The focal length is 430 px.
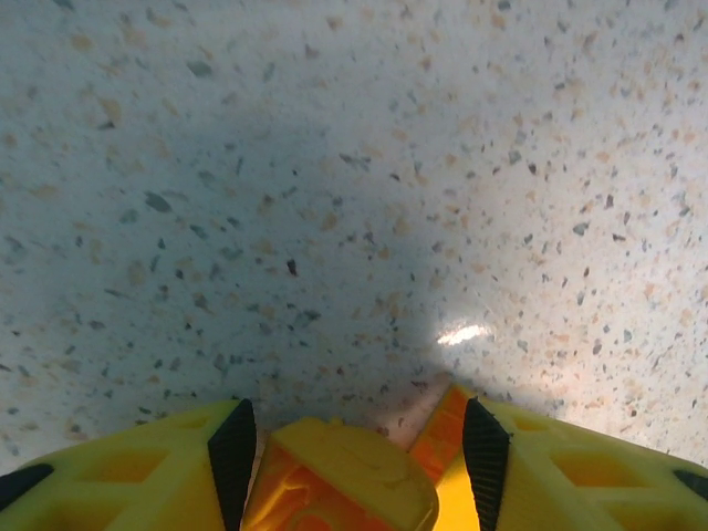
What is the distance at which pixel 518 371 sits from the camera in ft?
0.367

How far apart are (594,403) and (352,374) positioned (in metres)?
0.072

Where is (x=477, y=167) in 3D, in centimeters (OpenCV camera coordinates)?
(2.8, -2.2, 9.7)

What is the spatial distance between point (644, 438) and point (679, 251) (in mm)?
57

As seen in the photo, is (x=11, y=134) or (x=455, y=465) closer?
(x=11, y=134)

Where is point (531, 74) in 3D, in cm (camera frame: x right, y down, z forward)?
(3.9, -4.2, 9.5)

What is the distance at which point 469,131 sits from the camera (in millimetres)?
94

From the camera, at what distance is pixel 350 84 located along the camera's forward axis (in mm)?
87

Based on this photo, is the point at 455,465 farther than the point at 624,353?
No

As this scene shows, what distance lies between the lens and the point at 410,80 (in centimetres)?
8.9

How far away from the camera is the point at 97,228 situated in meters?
0.082

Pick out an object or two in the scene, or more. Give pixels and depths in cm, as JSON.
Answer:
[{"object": "orange lego", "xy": [343, 487], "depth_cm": 7.3}]

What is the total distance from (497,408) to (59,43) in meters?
0.104

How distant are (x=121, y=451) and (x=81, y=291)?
0.033m

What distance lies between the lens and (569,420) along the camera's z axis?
0.393ft

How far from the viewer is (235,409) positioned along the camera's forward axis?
0.082m

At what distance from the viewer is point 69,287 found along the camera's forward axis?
0.273 feet

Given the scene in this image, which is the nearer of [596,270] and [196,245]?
[196,245]
